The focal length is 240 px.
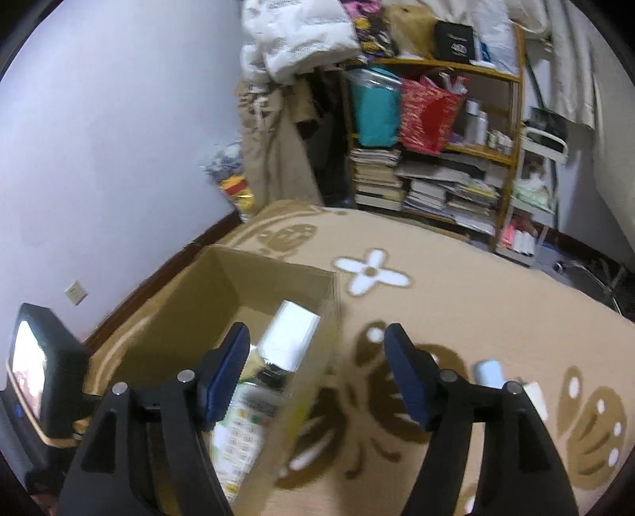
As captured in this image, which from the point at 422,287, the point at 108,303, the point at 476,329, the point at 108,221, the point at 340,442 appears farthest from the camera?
the point at 108,303

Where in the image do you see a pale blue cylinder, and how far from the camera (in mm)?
(490,373), 180 mm

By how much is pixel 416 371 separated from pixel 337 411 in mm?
172

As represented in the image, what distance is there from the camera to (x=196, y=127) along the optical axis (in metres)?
0.901

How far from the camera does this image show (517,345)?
210 millimetres

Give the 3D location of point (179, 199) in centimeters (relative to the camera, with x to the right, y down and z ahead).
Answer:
(-63.3, -30.0, 98.8)

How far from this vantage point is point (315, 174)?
1.098m

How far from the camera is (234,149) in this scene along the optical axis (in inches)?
39.78

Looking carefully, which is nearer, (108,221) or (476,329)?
(476,329)

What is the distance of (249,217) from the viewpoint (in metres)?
1.151

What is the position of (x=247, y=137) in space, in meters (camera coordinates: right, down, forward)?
(-0.294, -0.540, 0.922)

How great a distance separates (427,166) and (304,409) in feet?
3.208

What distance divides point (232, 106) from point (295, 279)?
46.25 inches

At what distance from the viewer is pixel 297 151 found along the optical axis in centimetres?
95.0

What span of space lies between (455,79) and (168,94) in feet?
3.624

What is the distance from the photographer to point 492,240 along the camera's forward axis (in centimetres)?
84.5

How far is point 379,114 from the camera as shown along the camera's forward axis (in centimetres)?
73.0

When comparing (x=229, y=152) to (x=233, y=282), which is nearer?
(x=233, y=282)
